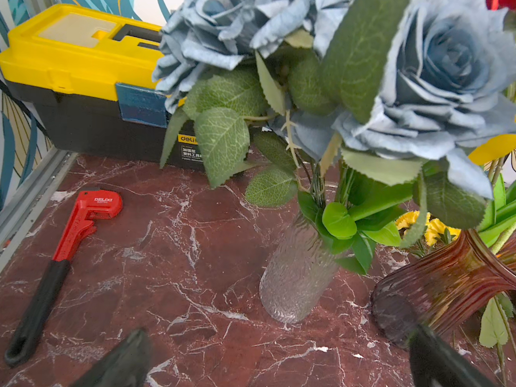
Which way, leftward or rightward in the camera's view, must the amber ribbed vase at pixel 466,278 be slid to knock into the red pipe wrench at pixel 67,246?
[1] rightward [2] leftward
[2]
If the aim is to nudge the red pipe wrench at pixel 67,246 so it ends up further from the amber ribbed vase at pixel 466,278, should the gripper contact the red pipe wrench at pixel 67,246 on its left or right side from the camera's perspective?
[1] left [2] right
[2]
